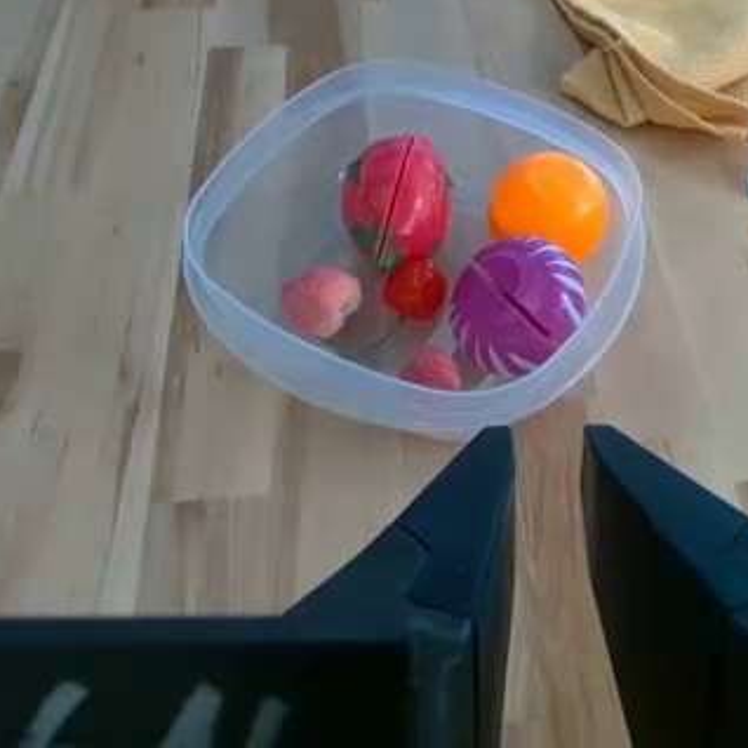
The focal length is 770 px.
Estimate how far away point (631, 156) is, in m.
0.417
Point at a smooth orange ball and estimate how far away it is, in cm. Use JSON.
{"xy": [551, 201], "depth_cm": 32.9}
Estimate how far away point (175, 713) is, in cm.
3.6
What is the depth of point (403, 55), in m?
0.455
